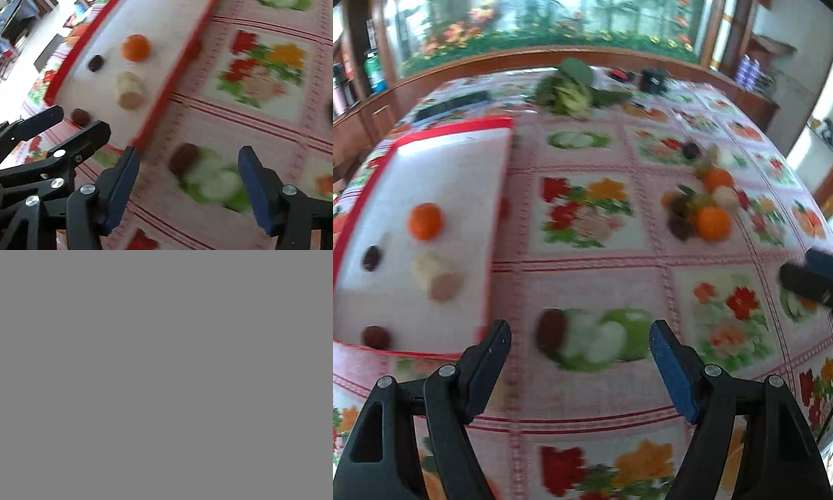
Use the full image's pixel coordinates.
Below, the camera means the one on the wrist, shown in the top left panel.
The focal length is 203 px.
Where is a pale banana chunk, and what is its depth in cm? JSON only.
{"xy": [131, 90], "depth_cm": 20.6}
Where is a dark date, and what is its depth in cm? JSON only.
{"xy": [184, 156], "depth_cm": 18.6}
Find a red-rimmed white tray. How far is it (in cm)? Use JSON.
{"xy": [183, 67], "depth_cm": 21.6}
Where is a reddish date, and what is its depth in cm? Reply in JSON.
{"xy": [80, 116], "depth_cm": 23.0}
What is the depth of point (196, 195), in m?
0.166
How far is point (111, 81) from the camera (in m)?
0.256
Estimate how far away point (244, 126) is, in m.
0.182
